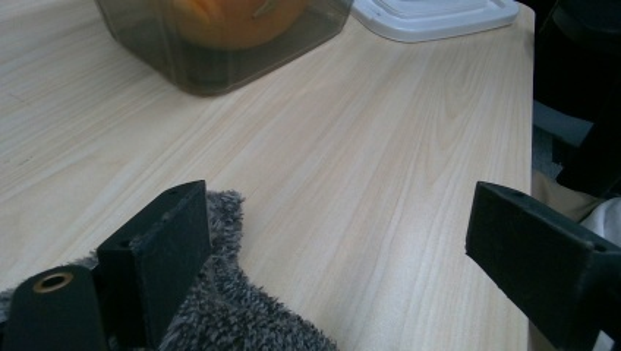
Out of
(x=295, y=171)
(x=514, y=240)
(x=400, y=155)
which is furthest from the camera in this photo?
(x=400, y=155)

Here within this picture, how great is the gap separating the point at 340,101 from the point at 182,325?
0.198 m

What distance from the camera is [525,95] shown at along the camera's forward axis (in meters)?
0.306

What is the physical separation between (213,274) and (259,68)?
0.173 meters

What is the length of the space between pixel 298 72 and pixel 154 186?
15.2 cm

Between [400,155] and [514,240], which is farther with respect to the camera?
[400,155]

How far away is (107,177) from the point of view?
178mm

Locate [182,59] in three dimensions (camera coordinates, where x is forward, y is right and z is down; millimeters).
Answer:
(210, -85, -78)

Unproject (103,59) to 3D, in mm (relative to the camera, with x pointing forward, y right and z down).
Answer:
(241, -159, -89)

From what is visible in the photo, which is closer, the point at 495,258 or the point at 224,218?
the point at 495,258

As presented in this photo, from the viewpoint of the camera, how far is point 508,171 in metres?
0.234

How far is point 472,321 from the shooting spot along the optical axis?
0.160 m

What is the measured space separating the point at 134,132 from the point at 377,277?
17.2 cm

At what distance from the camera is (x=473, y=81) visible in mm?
308

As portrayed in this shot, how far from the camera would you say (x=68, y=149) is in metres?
0.186

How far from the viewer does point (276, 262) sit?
163 mm

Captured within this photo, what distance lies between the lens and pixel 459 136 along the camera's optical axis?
25.1 cm
